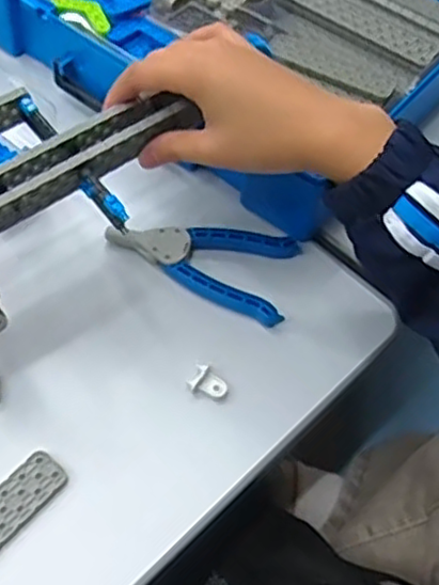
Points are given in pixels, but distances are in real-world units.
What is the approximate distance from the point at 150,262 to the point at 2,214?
0.118 meters

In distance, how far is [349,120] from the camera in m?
0.391

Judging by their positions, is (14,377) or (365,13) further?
(365,13)

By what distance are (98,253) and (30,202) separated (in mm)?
95

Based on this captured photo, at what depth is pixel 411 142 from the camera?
38.8 cm

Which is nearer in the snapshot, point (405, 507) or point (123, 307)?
point (123, 307)

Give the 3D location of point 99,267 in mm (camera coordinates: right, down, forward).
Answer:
(-82, -17, 502)

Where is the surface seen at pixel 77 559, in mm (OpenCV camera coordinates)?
(-75, 141, 388)

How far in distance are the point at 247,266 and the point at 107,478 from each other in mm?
177

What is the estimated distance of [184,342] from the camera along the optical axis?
47.2cm

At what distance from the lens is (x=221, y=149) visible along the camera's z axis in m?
0.417

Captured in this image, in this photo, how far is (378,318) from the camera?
490mm

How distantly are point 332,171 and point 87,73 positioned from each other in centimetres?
25.5

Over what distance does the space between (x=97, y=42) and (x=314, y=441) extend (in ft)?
1.447

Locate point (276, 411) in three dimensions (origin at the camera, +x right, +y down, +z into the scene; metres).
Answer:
(0.035, 0.073, 0.454)

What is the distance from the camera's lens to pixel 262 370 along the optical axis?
466mm

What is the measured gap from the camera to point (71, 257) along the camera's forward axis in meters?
0.506

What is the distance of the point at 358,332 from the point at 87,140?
8.49 inches

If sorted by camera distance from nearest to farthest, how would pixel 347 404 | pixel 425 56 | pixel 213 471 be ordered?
pixel 213 471
pixel 425 56
pixel 347 404

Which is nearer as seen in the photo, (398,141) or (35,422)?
(398,141)

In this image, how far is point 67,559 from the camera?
388mm

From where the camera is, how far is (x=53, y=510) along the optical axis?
1.322ft

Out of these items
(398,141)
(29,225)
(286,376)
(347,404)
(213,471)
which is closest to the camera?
(398,141)
